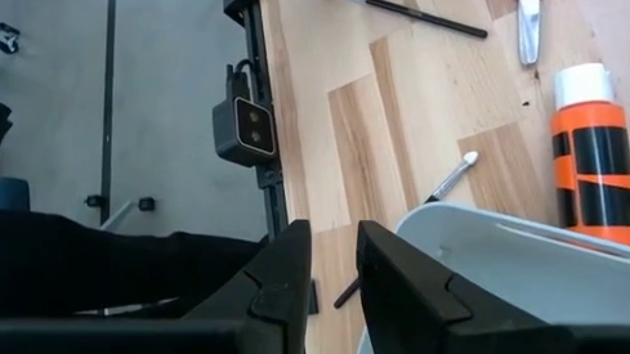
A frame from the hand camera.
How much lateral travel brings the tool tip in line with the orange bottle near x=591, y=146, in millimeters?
I'd say 139 millimeters to the right.
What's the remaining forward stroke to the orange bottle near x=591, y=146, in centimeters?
Estimated 10.4 centimeters.
